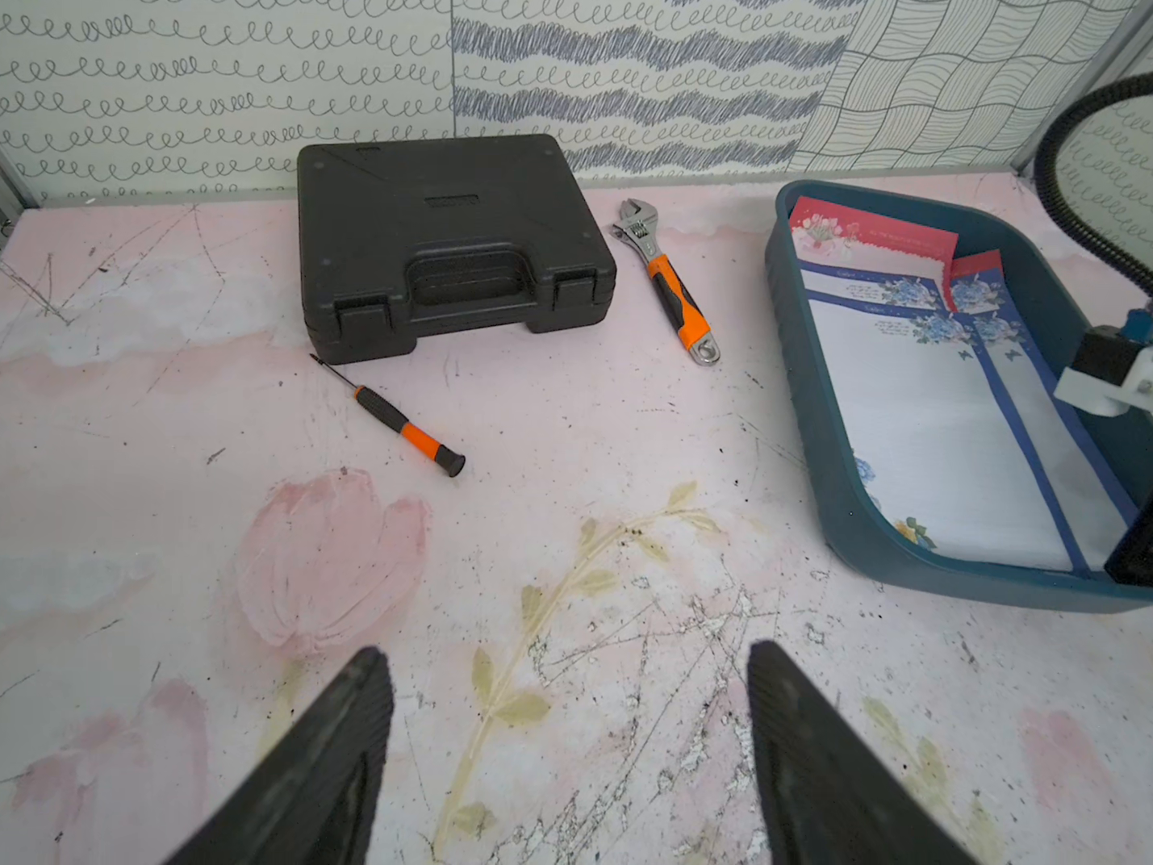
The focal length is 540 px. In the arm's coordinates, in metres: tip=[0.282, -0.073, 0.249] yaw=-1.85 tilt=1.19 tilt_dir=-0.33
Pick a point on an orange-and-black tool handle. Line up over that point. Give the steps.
Orange-and-black tool handle: at (365, 395)
Going straight down, the gripper lands at: (513, 805)
Error right in the image ≈ -0.117 m
Error up in the image ≈ 0.214 m
Image right, in the arm's axes = (cos(yaw), sin(yaw)) = (cos(-1.85), sin(-1.85)) = (-0.276, -0.961)
Image up, in the arm's axes = (-sin(yaw), cos(yaw)) = (0.961, -0.276)
Move = error right × image right + error up × image up = -0.117 × (-0.276, -0.961) + 0.214 × (0.961, -0.276) = (0.238, 0.053) m
Target = tip + move = (0.282, -0.073) + (0.238, 0.053) = (0.520, -0.020) m
Length of the move = √(0.238² + 0.053²) = 0.244 m
Lined up before moving (within 0.02 m)? 0.244 ≥ 0.02, so no
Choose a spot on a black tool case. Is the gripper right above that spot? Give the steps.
Black tool case: at (446, 231)
Going straight down, the gripper lands at: (513, 805)
Error right in the image ≈ -0.075 m
Error up in the image ≈ 0.322 m
Image right, in the arm's axes = (cos(yaw), sin(yaw)) = (cos(-1.85), sin(-1.85)) = (-0.276, -0.961)
Image up, in the arm's axes = (-sin(yaw), cos(yaw)) = (0.961, -0.276)
Move = error right × image right + error up × image up = -0.075 × (-0.276, -0.961) + 0.322 × (0.961, -0.276) = (0.330, -0.017) m
Target = tip + move = (0.282, -0.073) + (0.330, -0.017) = (0.612, -0.090) m
Length of the move = √(0.330² + (-0.017)²) = 0.330 m
Lined up (within 0.02 m)? 0.330 ≥ 0.02, so no
